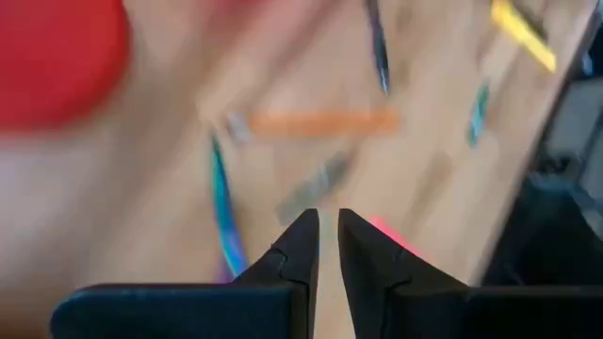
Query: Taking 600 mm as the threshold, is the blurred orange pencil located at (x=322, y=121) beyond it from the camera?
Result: no
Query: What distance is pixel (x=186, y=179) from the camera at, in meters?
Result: 0.250 m
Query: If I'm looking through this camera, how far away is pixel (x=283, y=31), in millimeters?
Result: 284 mm
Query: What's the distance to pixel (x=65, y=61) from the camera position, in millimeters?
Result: 202 mm
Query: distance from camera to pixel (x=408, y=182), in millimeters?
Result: 336 mm
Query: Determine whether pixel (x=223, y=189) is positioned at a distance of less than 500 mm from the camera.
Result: yes
